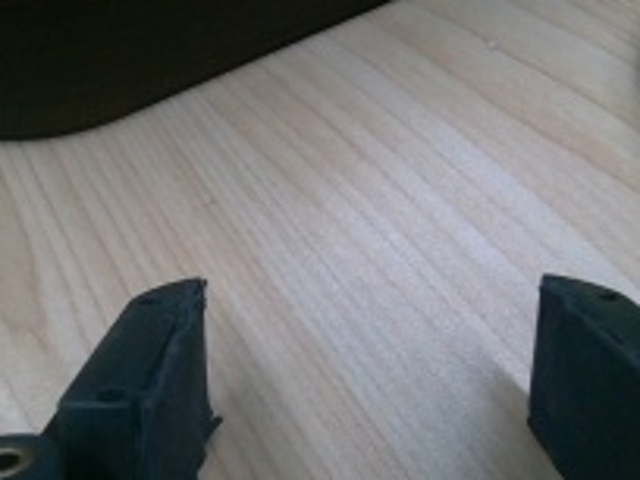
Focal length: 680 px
Input: How far does the camera sit from the point at (4, 45)? Measure in cm.
Output: 11.9
Input: Tell me the distance from the viewpoint to the point at (522, 98). Measure in cm.
Output: 14.6
Input: Find the depth of the point at (224, 180). Measure in cm.
Output: 13.3
Input: what depth is the point at (440, 39) at
Measure in cm.
Output: 15.6
